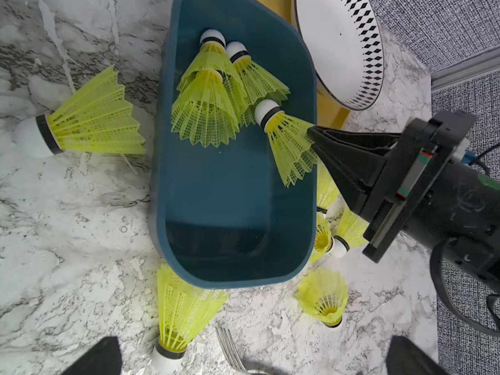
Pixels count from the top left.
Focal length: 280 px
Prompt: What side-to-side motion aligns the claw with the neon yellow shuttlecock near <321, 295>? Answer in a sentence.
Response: The lateral offset of the neon yellow shuttlecock near <321, 295> from the gripper fingertips is 89 millimeters to the right.

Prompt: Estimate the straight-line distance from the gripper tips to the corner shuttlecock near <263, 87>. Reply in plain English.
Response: Distance from the fingertips to the corner shuttlecock near <263, 87>: 233 millimeters.

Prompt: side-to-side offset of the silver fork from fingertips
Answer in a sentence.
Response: Taken left-right from the claw, the silver fork is located 22 millimeters to the left.

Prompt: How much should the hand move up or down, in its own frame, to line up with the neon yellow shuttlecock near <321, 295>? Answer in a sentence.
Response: For the arm to point straight at the neon yellow shuttlecock near <321, 295>, its up/down shift in the gripper's frame is 166 millimeters down.

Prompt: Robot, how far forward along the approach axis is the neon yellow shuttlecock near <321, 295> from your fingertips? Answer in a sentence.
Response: The approach depth from the fingertips to the neon yellow shuttlecock near <321, 295> is about 184 millimeters.

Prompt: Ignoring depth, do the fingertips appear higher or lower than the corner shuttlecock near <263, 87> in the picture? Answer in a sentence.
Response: In the picture, the fingertips appear lower than the corner shuttlecock near <263, 87>.

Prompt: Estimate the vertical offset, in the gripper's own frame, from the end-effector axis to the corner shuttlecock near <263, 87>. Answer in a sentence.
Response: The up/down offset of the corner shuttlecock near <263, 87> from the tool axis, in the gripper's frame, is 53 millimeters up.

